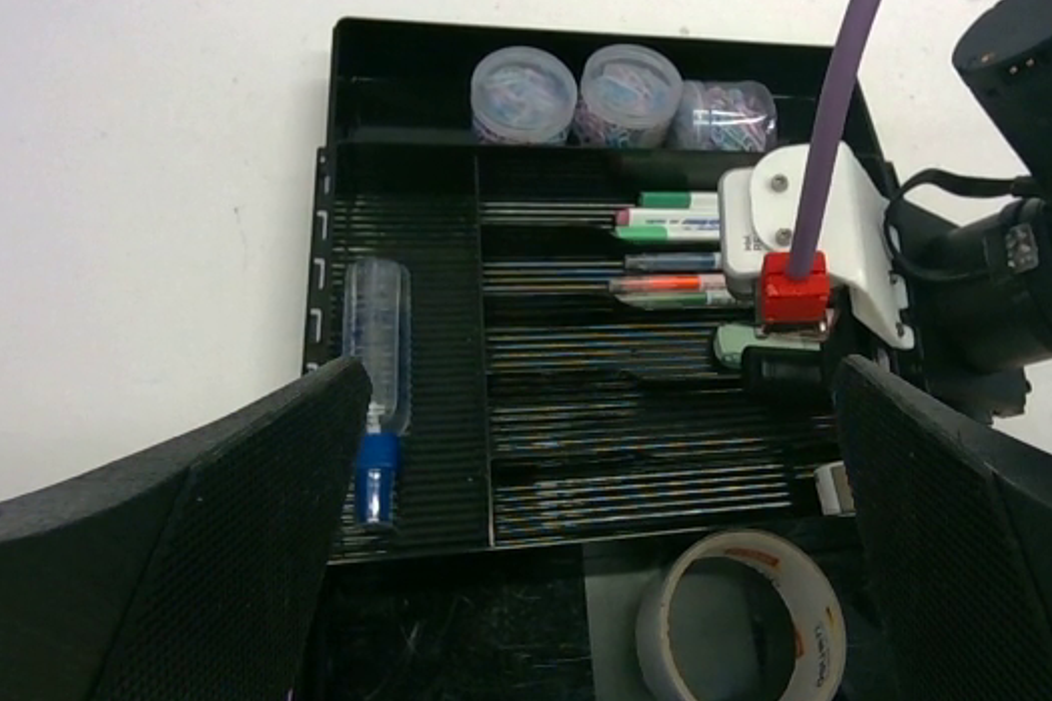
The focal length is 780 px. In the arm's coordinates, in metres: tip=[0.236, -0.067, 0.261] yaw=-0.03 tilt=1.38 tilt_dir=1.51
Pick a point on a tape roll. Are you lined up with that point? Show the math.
Tape roll: at (802, 585)
Spot straight below the gripper: (507, 609)
Gap right in the picture ≈ 0.134 m
Gap up in the picture ≈ 0.010 m
Picture right, in the arm's axes = (cos(yaw), sin(yaw)) = (cos(-0.03), sin(-0.03)) = (1.000, -0.030)
Picture up, in the arm's axes = (-sin(yaw), cos(yaw)) = (0.030, 1.000)
Move = gap right × picture right + gap up × picture up = 0.134 × (1.000, -0.030) + 0.010 × (0.030, 1.000) = (0.134, 0.006) m
New position = tip + move = (0.236, -0.067) + (0.134, 0.006) = (0.370, -0.061) m
Distance to move = √(0.134² + 0.006²) = 0.134 m
Lined up (within 0.02 m)? 0.134 ≥ 0.02, so no
